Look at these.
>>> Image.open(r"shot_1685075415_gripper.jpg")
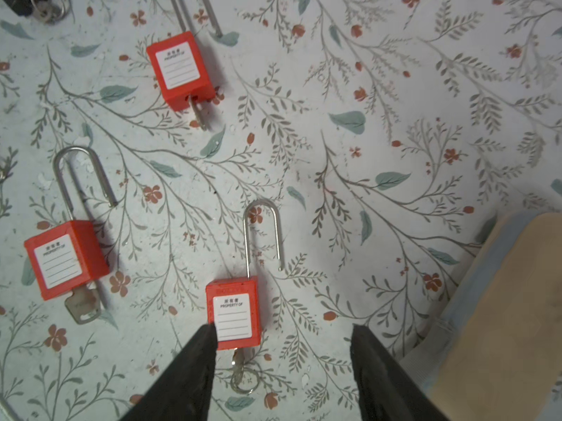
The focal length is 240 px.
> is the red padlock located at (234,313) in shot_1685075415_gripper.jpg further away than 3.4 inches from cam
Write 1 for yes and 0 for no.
1
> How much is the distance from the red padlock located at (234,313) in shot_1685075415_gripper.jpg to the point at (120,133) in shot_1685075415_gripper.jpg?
6.7 inches.
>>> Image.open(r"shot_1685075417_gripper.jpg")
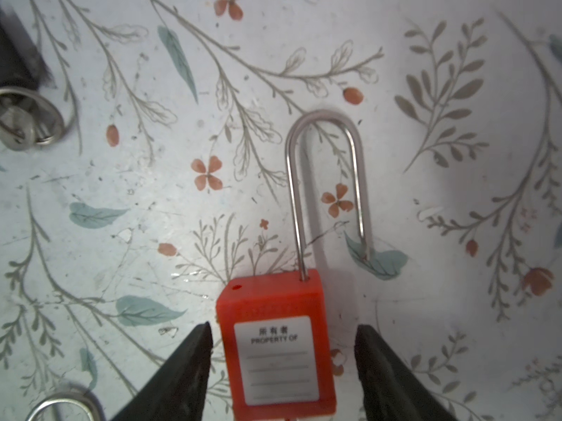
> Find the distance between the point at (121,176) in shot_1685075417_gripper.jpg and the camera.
4.0 inches.
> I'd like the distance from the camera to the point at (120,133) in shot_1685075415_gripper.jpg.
8.0 inches.
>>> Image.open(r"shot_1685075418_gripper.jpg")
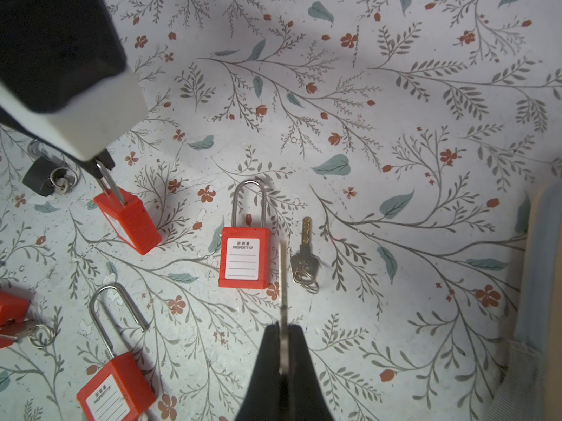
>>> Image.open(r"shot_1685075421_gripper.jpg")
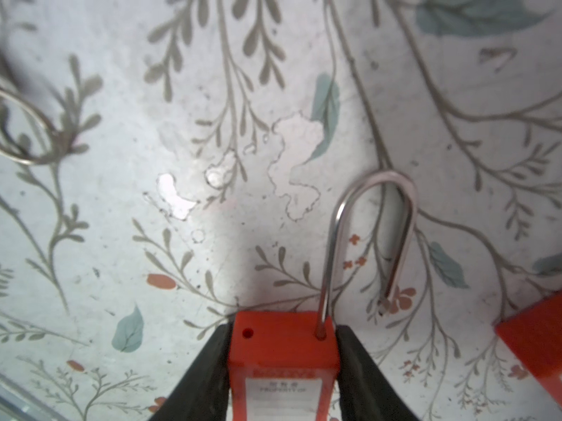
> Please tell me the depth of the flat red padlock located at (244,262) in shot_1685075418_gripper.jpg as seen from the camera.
7.4 inches.
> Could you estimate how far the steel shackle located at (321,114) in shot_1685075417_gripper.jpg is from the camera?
3.6 inches.
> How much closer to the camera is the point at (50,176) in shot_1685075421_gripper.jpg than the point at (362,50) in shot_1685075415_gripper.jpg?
5.5 inches.
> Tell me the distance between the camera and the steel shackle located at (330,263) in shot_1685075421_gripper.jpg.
3.4 inches.
